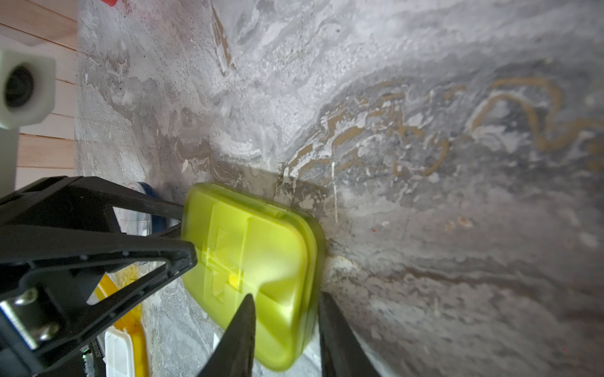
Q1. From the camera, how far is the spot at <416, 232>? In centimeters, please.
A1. 8.0

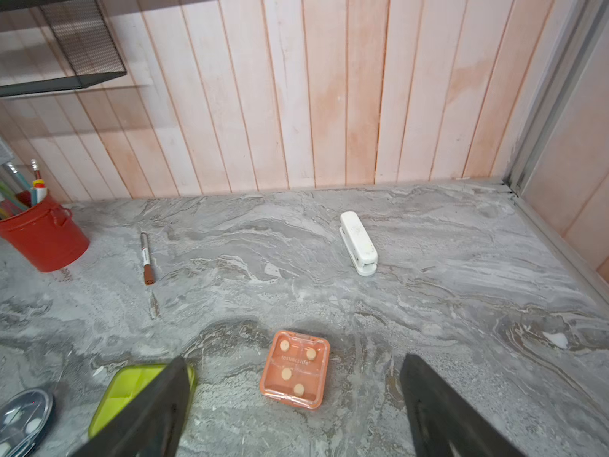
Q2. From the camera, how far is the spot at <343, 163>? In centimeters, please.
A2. 57.5

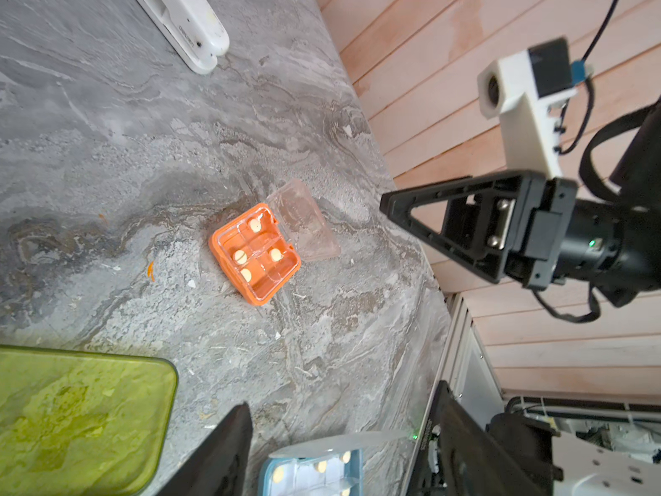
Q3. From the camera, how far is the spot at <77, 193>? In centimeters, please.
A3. 18.3

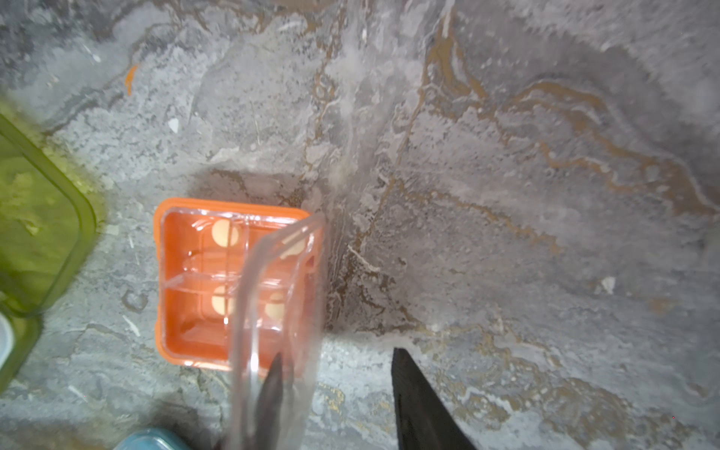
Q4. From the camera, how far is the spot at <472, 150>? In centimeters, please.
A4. 10.5

